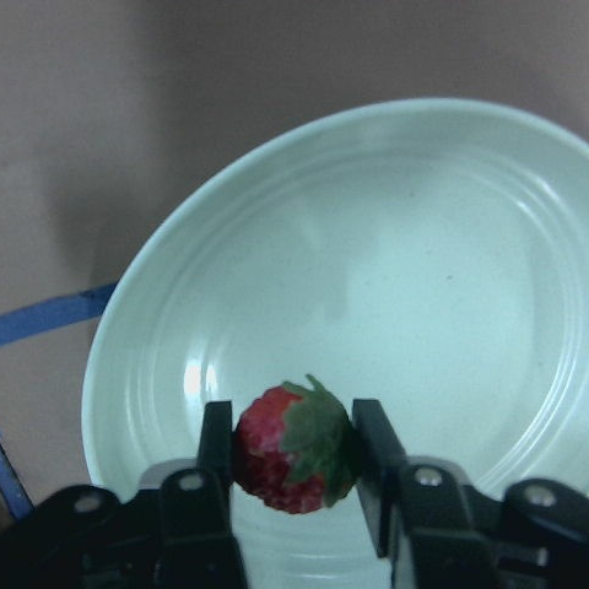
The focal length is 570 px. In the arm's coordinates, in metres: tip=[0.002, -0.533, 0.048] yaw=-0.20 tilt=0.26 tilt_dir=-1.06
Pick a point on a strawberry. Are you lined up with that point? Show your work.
Strawberry: pixel (297, 459)
Spot straight below the gripper: (295, 432)
Gap right in the image ≈ -0.005 m
Gap up in the image ≈ 0.010 m (measured parallel to the ground, though from here the point appears below the landing spot)
Image right, in the arm's axes = (cos(yaw), sin(yaw)) = (cos(-0.20), sin(-0.20)) = (0.980, -0.199)
Image up, in the arm's axes = (-sin(yaw), cos(yaw)) = (0.199, 0.980)
Move = gap right × image right + gap up × image up = -0.005 × (0.980, -0.199) + 0.010 × (0.199, 0.980) = (-0.003, 0.011) m
Goal = tip + move = (0.002, -0.533) + (-0.003, 0.011) = (-0.001, -0.522) m
Distance to move = √((-0.003)² + 0.011²) = 0.011 m
Lined up (within 0.02 m)? 0.011 < 0.02, so yes
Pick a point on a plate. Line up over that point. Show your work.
Plate: pixel (425, 254)
Spot straight below the gripper: (295, 432)
Gap right in the image ≈ 0.052 m
Gap up in the image ≈ 0.035 m
Image right, in the arm's axes = (cos(yaw), sin(yaw)) = (cos(-0.20), sin(-0.20)) = (0.980, -0.199)
Image up, in the arm's axes = (-sin(yaw), cos(yaw)) = (0.199, 0.980)
Move = gap right × image right + gap up × image up = 0.052 × (0.980, -0.199) + 0.035 × (0.199, 0.980) = (0.058, 0.024) m
Goal = tip + move = (0.002, -0.533) + (0.058, 0.024) = (0.060, -0.509) m
Distance to move = √(0.058² + 0.024²) = 0.063 m
Lined up already (within 0.02 m)? 0.063 ≥ 0.02, so no
